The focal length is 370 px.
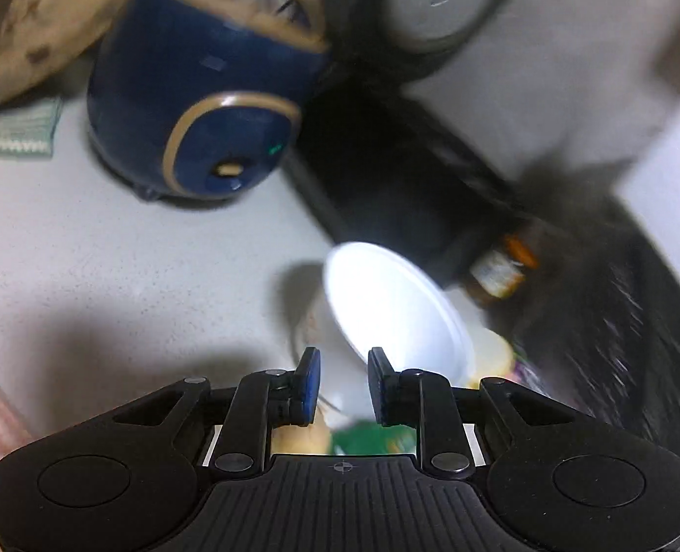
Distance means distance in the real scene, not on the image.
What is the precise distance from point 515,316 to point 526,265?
91 millimetres

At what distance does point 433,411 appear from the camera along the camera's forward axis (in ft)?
0.26

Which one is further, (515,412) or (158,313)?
(158,313)

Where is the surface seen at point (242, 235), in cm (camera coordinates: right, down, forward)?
(-10.0, -4.1, 36.5)

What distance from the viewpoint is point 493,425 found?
75mm

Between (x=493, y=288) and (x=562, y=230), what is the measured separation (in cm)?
17.7

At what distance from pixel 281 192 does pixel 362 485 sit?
17.01 inches

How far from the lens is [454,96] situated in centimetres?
59.3

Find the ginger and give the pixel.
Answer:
(301, 438)

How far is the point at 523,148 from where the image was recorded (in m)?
0.53

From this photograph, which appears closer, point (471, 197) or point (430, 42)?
point (471, 197)

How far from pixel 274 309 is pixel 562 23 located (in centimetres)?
65.1

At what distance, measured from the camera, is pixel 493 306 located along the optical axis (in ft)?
1.78

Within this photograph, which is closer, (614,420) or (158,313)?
(158,313)

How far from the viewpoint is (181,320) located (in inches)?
10.35

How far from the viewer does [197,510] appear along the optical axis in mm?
49

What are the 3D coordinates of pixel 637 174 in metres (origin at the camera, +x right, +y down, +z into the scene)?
(0.336, -0.113, 0.298)

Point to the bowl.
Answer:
[389,307]

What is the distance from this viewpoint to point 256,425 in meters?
0.07
